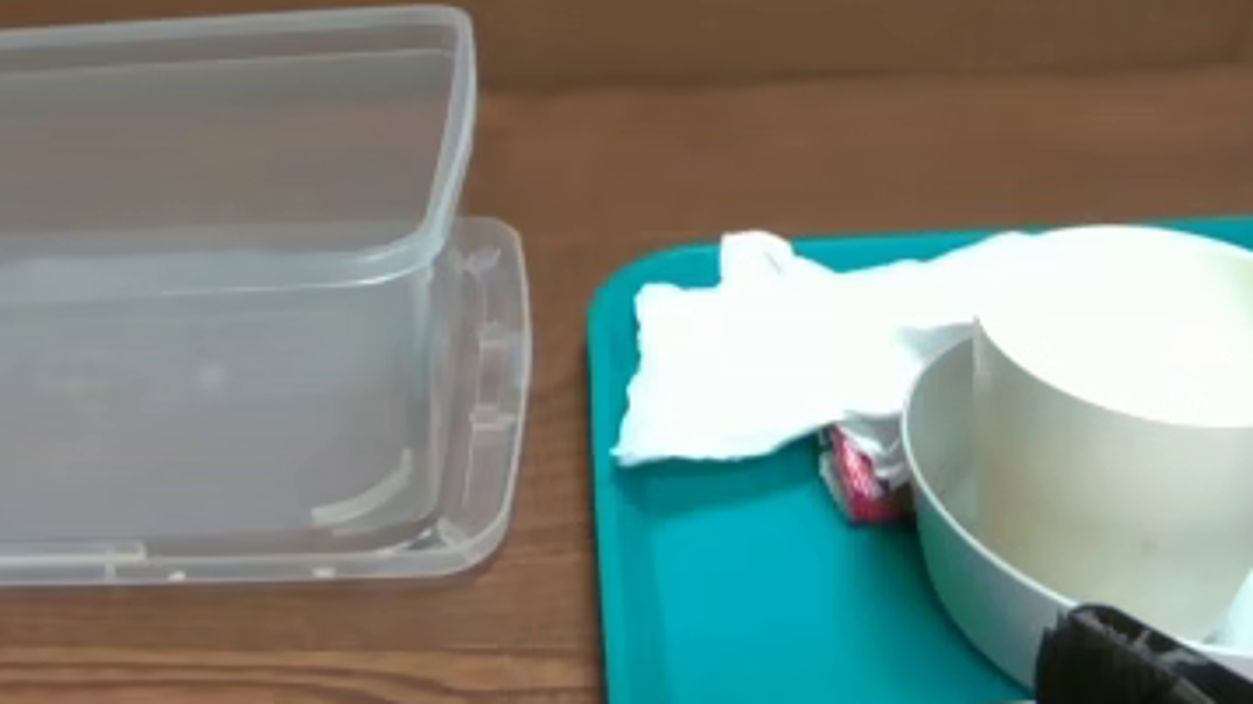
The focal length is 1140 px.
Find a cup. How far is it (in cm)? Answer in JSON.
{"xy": [1170, 362], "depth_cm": 26.6}
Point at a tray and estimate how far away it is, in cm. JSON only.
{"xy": [789, 653], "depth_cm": 28.8}
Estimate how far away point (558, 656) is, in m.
0.296
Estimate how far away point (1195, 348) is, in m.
0.263
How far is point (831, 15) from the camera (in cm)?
59.4
